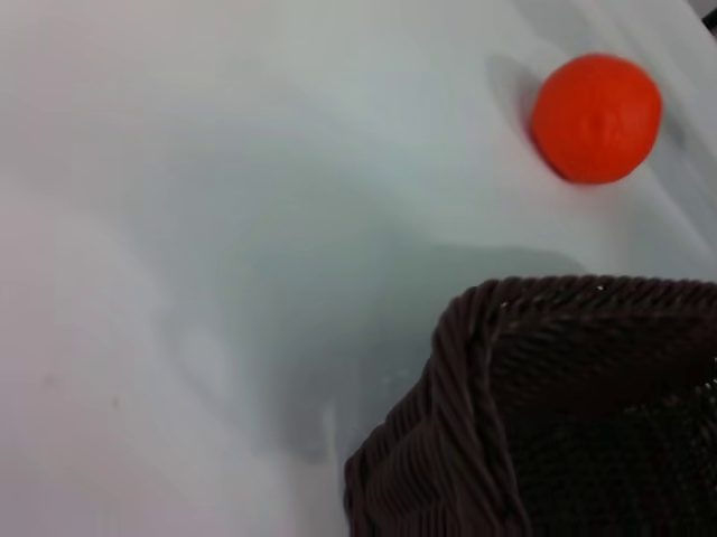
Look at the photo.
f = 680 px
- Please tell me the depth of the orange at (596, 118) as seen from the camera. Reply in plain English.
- Estimated at 41.5 cm.
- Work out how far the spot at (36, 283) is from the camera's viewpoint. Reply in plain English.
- About 23.2 cm.
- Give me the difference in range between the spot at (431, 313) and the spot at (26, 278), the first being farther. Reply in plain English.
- About 9.3 cm further away.
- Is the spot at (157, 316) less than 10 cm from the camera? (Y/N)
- N.
